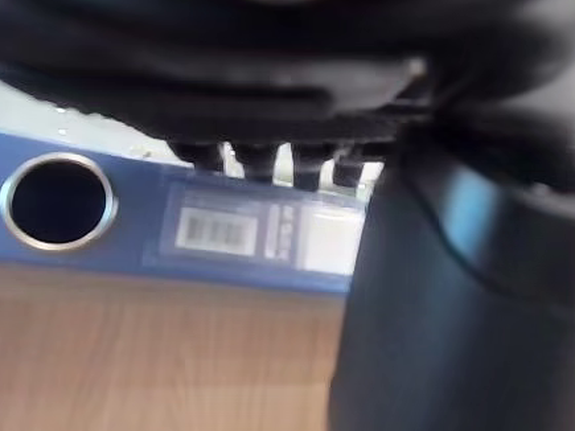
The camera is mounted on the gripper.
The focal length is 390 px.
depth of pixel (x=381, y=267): 7 centimeters.
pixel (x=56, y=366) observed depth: 30 centimeters.
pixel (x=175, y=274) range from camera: 10 centimeters.
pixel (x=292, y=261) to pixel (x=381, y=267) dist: 4 centimeters.
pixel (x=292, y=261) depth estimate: 10 centimeters.
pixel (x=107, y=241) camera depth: 9 centimeters.
